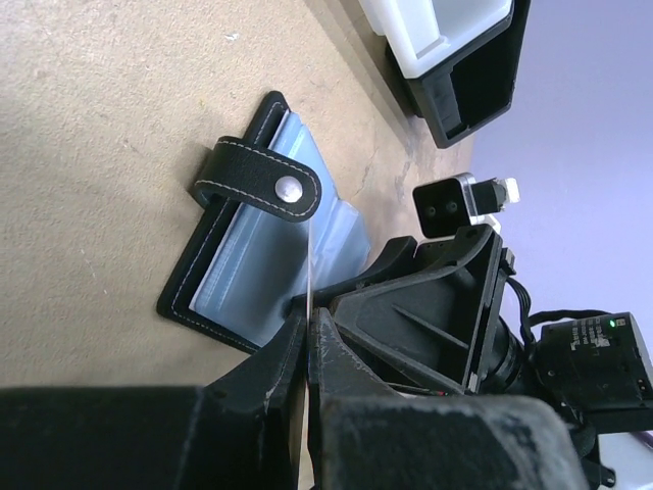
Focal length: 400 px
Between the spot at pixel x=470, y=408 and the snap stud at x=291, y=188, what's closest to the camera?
spot at pixel x=470, y=408
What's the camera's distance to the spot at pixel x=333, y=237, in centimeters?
22.9
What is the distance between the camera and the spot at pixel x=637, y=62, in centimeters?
62.7
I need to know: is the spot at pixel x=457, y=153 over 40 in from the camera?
no
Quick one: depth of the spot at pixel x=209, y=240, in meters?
0.145
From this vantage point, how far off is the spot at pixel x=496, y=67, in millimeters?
338
